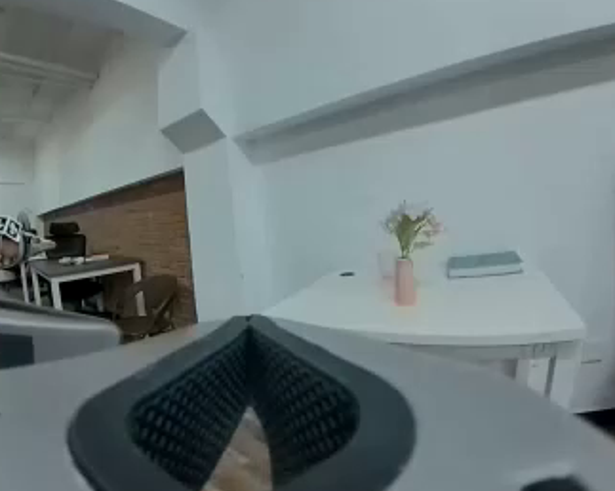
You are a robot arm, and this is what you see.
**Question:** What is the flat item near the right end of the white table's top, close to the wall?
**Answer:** A grey-blue book or flat case

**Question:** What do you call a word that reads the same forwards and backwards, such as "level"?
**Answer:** A palindrome

**Question:** what is distance between the point at [8, 177] and the point at [117, 103]
Use m. Number only.
**Answer:** 3.7

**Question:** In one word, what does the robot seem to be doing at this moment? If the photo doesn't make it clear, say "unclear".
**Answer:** Unclear

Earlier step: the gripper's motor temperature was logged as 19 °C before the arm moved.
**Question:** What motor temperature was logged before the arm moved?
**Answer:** 19 °C

**Question:** Between the vase @ [406, 282] and the point at [233, 244], how far is it (m)? Number only.
**Answer:** 0.9

**Question:** Give the depth of the vase @ [406, 282] relative to the camera. Use m. Number only.
**Answer:** 0.8

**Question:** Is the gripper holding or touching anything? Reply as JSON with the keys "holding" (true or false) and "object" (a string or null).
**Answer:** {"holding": false, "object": null}

